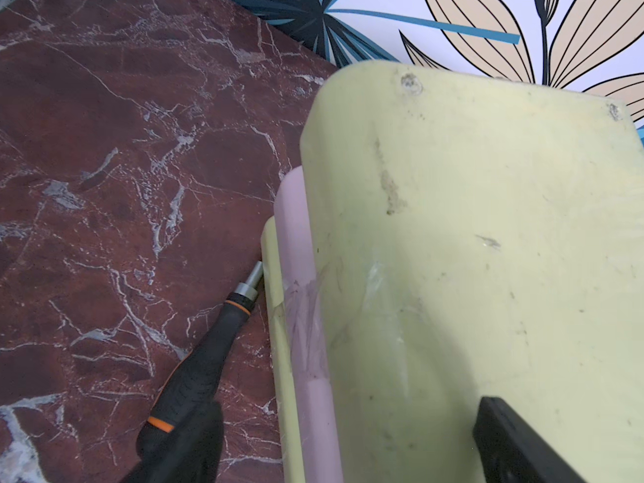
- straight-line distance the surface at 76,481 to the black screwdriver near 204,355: 4.2 inches.
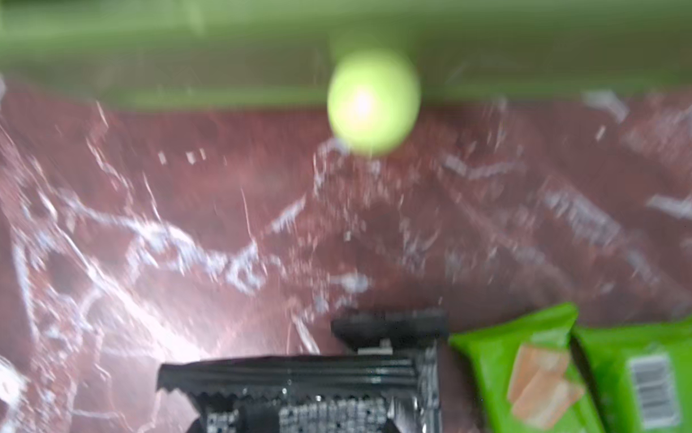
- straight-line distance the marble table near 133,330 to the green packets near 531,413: 7.3 inches.
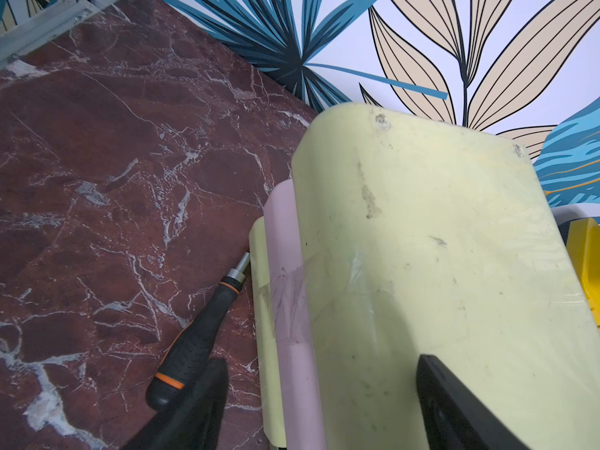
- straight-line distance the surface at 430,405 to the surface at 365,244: 2.3 inches.
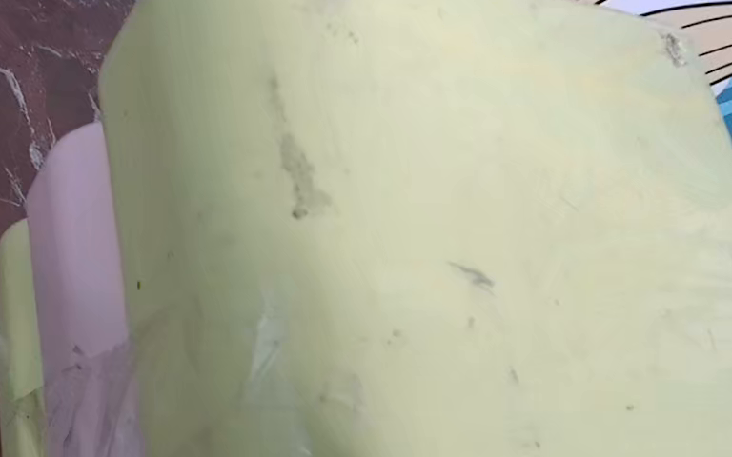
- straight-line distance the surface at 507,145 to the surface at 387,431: 2.9 inches.
